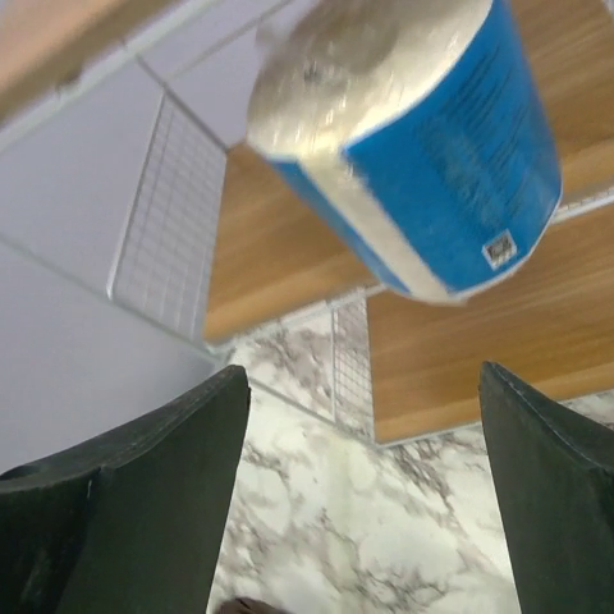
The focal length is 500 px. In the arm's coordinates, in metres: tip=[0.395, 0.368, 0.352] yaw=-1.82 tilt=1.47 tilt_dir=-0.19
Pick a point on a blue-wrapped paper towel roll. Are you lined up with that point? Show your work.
Blue-wrapped paper towel roll: at (397, 111)
Going straight down, the gripper lands at: (567, 536)
Gap right in the image ≈ 0.028 m, ignoring height (the point only appears left of the landing spot because of the viewpoint)
Gap up in the image ≈ 0.073 m
Image right, in the arm's axes = (cos(yaw), sin(yaw)) = (cos(-1.82), sin(-1.82)) = (-0.247, -0.969)
Image up, in the arm's axes = (-sin(yaw), cos(yaw)) = (0.969, -0.247)
Move = gap right × image right + gap up × image up = 0.028 × (-0.247, -0.969) + 0.073 × (0.969, -0.247) = (0.064, -0.045) m
Target = tip + move = (0.395, 0.368) + (0.064, -0.045) = (0.459, 0.323) m
Distance to move = √(0.064² + (-0.045)²) = 0.078 m
Lined up (within 0.02 m)? 0.078 ≥ 0.02, so no
